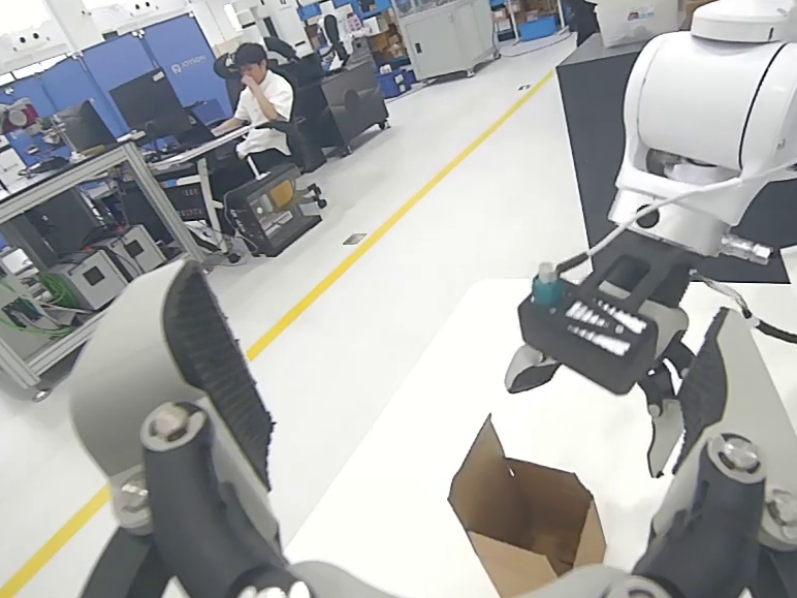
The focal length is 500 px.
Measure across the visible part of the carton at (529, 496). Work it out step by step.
Actual size ≈ 10.4 cm
Endpoints: (464, 530), (574, 474)
Apparent size = √((574 - 464)² + (530 - 474)²) = 123 px
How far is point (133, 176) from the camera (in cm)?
283.5
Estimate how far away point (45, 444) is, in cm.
212.8
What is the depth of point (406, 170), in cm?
371.7
